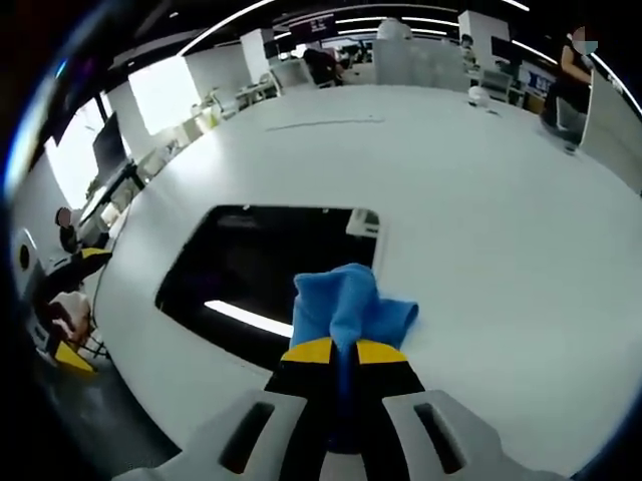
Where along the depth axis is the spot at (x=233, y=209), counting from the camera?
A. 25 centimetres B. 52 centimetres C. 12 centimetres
A.
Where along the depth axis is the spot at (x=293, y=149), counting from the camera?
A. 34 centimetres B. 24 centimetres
A.
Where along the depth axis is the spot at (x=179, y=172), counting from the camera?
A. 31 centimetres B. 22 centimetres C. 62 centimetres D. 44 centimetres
D.
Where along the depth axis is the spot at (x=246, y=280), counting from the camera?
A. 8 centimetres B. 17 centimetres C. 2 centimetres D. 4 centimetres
B.
